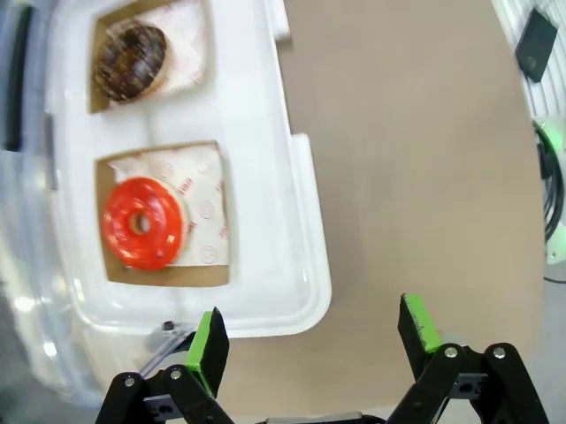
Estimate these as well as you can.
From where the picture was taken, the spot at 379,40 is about 278mm away.
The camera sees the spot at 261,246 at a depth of 284mm.
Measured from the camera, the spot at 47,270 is 282mm away.
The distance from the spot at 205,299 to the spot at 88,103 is 226mm.
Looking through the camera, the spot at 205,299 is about 287mm away.
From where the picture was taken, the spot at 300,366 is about 301mm away.
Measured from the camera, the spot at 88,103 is 268mm away.
